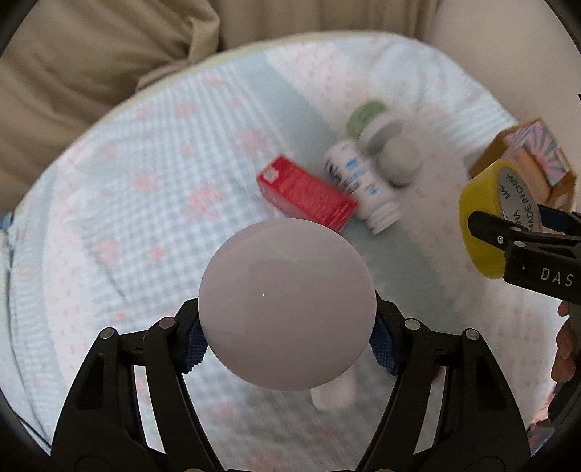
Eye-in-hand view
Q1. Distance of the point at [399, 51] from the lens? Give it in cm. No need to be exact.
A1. It's about 38 centimetres away.

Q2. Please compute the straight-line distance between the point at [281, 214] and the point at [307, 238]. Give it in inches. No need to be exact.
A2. Estimated: 6 inches.

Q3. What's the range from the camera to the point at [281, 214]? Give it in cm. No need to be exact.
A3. The depth is 25 centimetres.

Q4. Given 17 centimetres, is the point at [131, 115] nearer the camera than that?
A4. No

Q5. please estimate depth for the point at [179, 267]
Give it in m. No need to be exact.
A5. 0.22 metres, roughly.

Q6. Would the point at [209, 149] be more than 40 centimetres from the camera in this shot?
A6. No

